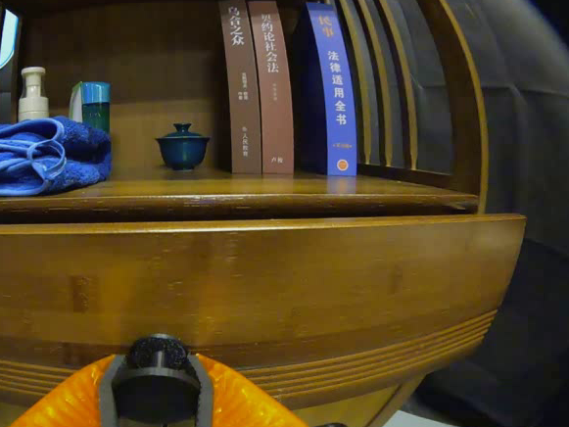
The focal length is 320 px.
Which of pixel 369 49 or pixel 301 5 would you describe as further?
pixel 301 5

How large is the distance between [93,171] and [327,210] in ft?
0.644

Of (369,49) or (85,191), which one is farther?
(369,49)

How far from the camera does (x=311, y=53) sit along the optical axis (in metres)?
0.374

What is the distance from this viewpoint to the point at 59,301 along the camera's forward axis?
116mm

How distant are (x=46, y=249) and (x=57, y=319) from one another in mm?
43

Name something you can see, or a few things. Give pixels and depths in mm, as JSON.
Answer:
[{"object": "drawer", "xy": [171, 293], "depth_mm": 133}, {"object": "pale pump bottle", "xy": [32, 95], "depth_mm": 298}, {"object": "blue book", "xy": [334, 92], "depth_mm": 367}, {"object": "folded blue towel", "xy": [0, 156], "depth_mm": 148}, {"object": "small dark blue lidded cup", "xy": [182, 147], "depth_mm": 385}, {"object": "teal box", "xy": [93, 105], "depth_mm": 325}]

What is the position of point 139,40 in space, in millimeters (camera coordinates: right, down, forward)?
(-209, -343, 430)

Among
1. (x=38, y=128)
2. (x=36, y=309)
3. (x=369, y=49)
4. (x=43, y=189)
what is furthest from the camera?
(x=369, y=49)

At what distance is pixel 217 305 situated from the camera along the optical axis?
141 mm

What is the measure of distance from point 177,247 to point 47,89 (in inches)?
19.62

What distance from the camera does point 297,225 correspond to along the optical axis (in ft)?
0.488

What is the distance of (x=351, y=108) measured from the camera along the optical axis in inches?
14.74

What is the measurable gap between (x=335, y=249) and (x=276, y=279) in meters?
0.033

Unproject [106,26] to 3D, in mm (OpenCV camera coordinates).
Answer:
(-263, -383, 404)

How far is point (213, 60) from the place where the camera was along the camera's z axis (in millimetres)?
478

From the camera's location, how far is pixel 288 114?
0.372 metres

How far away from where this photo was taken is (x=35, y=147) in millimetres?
150
